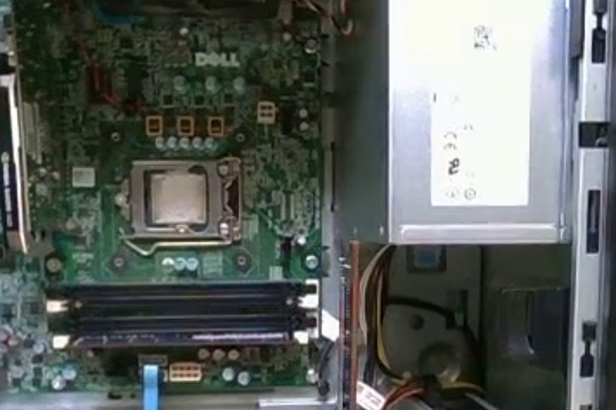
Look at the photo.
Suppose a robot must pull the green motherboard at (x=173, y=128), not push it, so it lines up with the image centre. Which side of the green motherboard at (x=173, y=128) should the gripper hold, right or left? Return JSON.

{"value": "right"}

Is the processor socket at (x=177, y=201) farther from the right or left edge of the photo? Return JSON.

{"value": "right"}

